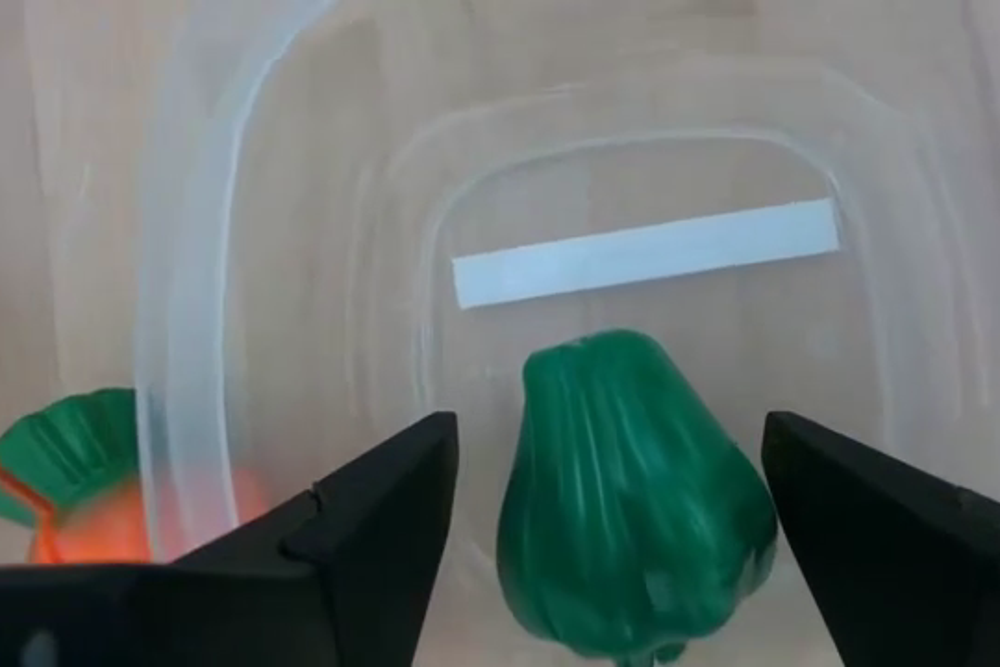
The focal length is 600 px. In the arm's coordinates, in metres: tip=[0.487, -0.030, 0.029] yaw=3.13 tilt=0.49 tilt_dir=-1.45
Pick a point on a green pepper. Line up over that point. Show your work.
Green pepper: pixel (632, 491)
Spot straight below the gripper: (617, 444)
Error right in the picture ~ 0.002 m
Error up in the picture ~ -0.007 m
Picture right, in the arm's axes = (cos(yaw), sin(yaw)) = (cos(3.13), sin(3.13)) = (-1.000, 0.012)
Picture up, in the arm's axes = (-sin(yaw), cos(yaw)) = (-0.012, -1.000)
Move = error right * picture right + error up * picture up = 0.002 * (-1.000, 0.012) + (-0.007) * (-0.012, -1.000) = (-0.002, 0.007) m
New position = tip + move = (0.487, -0.030) + (-0.002, 0.007) = (0.485, -0.023) m
Distance to move = sqrt((-0.002)**2 + 0.007**2) = 0.007 m
Lined up already (within 0.02 m)? 0.007 < 0.02, so yes
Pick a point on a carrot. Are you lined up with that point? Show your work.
Carrot: pixel (76, 491)
Spot straight below the gripper: (617, 444)
Error right in the picture ~ -0.105 m
Error up in the picture ~ -0.009 m
Picture right, in the arm's axes = (cos(yaw), sin(yaw)) = (cos(3.13), sin(3.13)) = (-1.000, 0.012)
Picture up, in the arm's axes = (-sin(yaw), cos(yaw)) = (-0.012, -1.000)
Move = error right * picture right + error up * picture up = -0.105 * (-1.000, 0.012) + (-0.009) * (-0.012, -1.000) = (0.105, 0.008) m
New position = tip + move = (0.487, -0.030) + (0.105, 0.008) = (0.592, -0.022) m
Distance to move = sqrt(0.105**2 + 0.008**2) = 0.105 m
Lined up (within 0.02 m)? 0.105 >= 0.02, so no
